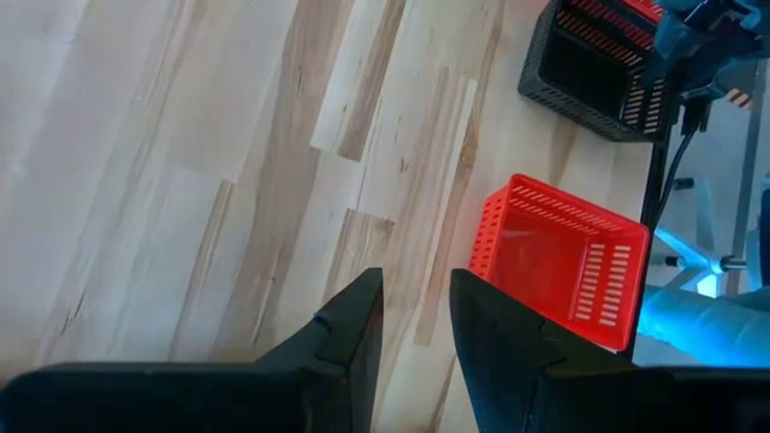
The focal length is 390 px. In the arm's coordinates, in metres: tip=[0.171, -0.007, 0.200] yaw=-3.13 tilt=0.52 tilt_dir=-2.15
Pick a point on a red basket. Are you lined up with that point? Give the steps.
Red basket: pixel (560, 250)
Spot straight below the gripper: (321, 263)
Error right in the image ≈ 0.237 m
Error up in the image ≈ 0.008 m
Image right, in the arm's axes = (cos(yaw), sin(yaw)) = (cos(-3.13), sin(-3.13)) = (-1.000, -0.012)
Image up, in the arm's axes = (-sin(yaw), cos(yaw)) = (0.012, -1.000)
Move = error right × image right + error up × image up = 0.237 × (-1.000, -0.012) + 0.008 × (0.012, -1.000) = (-0.237, -0.011) m
Goal = tip + move = (0.171, -0.007) + (-0.237, -0.011) = (-0.066, -0.018) m
Distance to move = √((-0.237)² + (-0.011)²) = 0.237 m
Lined up (within 0.02 m)? 0.237 ≥ 0.02, so no
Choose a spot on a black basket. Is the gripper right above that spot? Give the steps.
Black basket: pixel (592, 37)
Spot straight below the gripper: (321, 263)
Error right in the image ≈ 0.283 m
Error up in the image ≈ 0.234 m
Image right, in the arm's axes = (cos(yaw), sin(yaw)) = (cos(-3.13), sin(-3.13)) = (-1.000, -0.012)
Image up, in the arm's axes = (-sin(yaw), cos(yaw)) = (0.012, -1.000)
Move = error right × image right + error up × image up = 0.283 × (-1.000, -0.012) + 0.234 × (0.012, -1.000) = (-0.280, -0.237) m
Goal = tip + move = (0.171, -0.007) + (-0.280, -0.237) = (-0.109, -0.244) m
Distance to move = √((-0.280)² + (-0.237)²) = 0.367 m
Lined up (within 0.02 m)? 0.367 ≥ 0.02, so no
